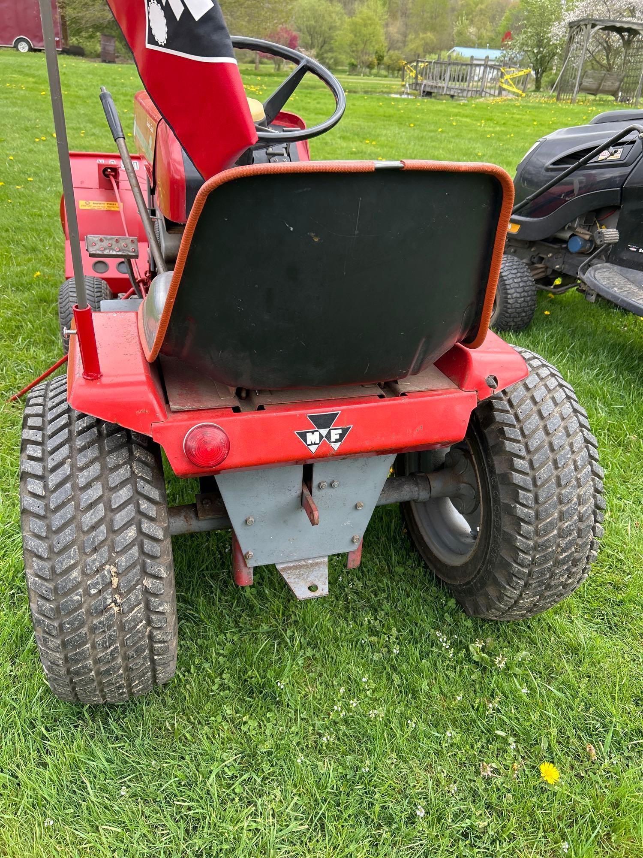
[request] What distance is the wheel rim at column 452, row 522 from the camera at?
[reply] Maybe 2.057 m.
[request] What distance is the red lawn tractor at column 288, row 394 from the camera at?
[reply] Maybe 1.641 m.
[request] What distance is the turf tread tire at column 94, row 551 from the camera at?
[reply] Maybe 1.544 m.
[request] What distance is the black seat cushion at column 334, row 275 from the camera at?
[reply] Maybe 1.396 m.
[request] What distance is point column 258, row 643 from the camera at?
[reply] Maybe 1.903 m.
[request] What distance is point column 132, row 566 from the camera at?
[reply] Maybe 1.561 m.
